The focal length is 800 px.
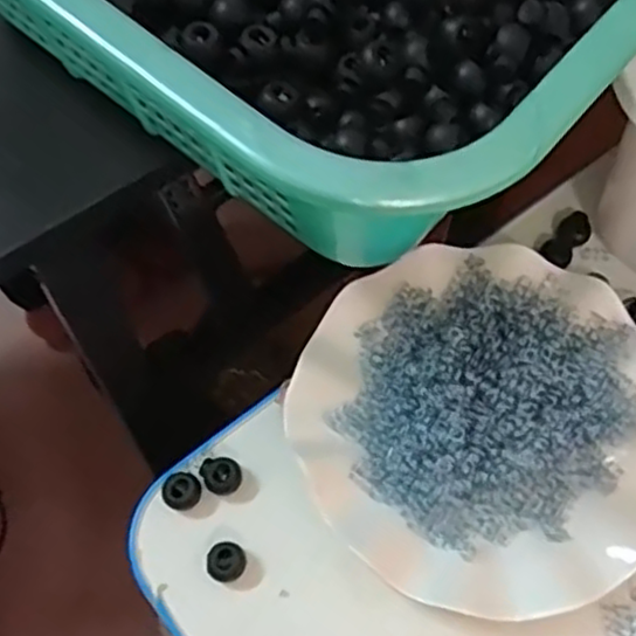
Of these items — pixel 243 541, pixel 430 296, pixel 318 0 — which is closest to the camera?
pixel 318 0

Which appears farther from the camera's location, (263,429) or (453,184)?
(263,429)

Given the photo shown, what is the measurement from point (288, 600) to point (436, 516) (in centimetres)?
7.8

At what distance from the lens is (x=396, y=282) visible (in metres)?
0.415

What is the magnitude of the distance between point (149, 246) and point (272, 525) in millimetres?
222

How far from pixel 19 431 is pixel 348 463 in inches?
34.20

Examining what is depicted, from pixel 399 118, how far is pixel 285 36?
0.058 m

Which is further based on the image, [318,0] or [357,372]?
[357,372]

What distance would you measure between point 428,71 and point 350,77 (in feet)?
0.113

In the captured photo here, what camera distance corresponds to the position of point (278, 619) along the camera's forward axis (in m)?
0.356

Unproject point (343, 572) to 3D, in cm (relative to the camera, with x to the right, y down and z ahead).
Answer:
(1.2, 11.7, 36.2)

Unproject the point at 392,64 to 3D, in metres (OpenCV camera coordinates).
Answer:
(0.030, -0.101, 0.324)

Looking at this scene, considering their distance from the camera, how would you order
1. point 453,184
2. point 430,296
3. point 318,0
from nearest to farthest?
point 453,184 < point 318,0 < point 430,296

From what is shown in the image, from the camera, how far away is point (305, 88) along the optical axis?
13.12 inches

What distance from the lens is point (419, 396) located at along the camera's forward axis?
37.7 cm

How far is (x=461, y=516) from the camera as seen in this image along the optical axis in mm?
363

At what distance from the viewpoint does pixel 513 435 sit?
0.369 m

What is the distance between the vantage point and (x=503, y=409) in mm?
368

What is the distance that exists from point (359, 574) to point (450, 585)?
42 millimetres

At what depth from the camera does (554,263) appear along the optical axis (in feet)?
1.410

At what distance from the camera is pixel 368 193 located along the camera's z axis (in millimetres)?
225

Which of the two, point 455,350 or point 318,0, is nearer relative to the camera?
point 318,0

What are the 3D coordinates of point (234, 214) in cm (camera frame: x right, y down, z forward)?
(-5.5, -6.9, 53.8)
